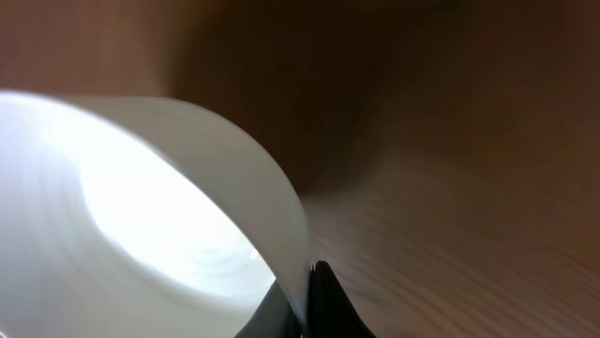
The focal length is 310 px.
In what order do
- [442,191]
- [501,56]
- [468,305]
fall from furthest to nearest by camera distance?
[468,305]
[442,191]
[501,56]

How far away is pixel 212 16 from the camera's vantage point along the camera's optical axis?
15.9 cm

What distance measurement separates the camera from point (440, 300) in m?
0.194

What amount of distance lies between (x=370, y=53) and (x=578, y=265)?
0.558ft

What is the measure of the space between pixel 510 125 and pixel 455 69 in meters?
0.042

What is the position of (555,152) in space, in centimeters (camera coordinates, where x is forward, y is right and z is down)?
(15.7, 13.2, -0.9)

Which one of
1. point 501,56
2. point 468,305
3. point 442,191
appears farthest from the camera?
point 468,305

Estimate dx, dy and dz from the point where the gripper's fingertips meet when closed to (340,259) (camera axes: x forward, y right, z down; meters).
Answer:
(0.099, 0.026, 0.024)

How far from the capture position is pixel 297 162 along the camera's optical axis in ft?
0.583

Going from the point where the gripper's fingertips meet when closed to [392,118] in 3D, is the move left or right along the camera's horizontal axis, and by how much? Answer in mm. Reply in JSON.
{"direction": "right", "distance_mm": 49}

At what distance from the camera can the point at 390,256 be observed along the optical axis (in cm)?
18.9

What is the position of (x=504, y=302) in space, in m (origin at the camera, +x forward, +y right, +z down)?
(0.188, 0.126, 0.083)

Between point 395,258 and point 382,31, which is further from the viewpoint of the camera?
point 395,258

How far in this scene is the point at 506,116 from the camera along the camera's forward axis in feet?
0.508

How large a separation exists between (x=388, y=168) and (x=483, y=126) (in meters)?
0.053

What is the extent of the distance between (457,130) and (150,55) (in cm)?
17.4

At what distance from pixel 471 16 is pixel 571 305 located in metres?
0.180

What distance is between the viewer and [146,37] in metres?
0.167

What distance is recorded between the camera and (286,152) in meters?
0.177

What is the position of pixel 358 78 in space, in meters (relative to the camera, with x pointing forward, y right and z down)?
(0.159, 0.030, -0.048)

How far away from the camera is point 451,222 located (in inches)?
6.94

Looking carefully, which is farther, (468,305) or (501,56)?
(468,305)

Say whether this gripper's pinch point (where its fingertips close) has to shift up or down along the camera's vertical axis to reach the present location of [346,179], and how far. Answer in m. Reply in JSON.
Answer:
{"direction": "up", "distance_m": 0.028}

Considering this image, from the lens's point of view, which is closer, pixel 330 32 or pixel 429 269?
pixel 330 32

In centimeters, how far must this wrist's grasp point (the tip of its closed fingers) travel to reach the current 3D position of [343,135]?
9.4

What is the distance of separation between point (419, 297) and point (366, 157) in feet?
0.329

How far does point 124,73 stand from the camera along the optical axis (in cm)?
17.6
